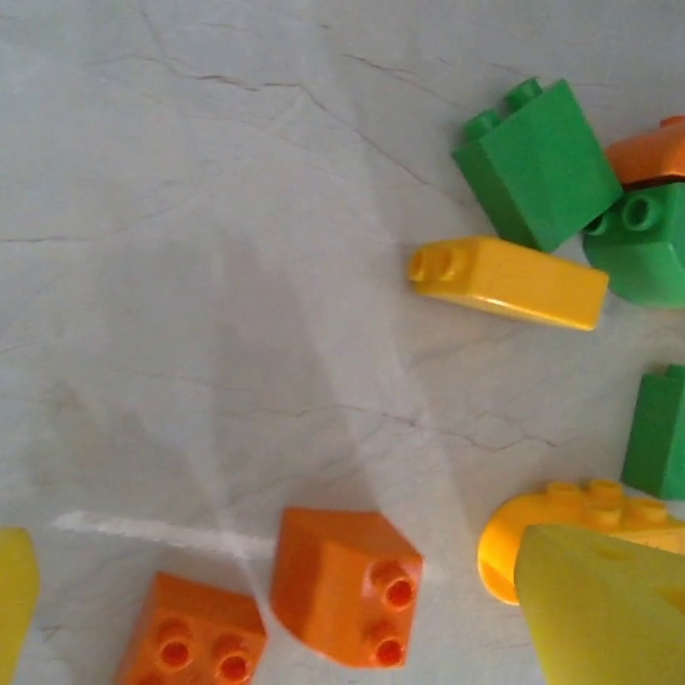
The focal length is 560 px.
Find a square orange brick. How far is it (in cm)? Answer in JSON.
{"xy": [194, 642], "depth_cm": 14.3}
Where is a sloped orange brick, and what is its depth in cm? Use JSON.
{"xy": [344, 584], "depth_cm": 14.4}
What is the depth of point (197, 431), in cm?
15.8
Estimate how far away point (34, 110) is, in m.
0.14
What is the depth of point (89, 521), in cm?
15.4
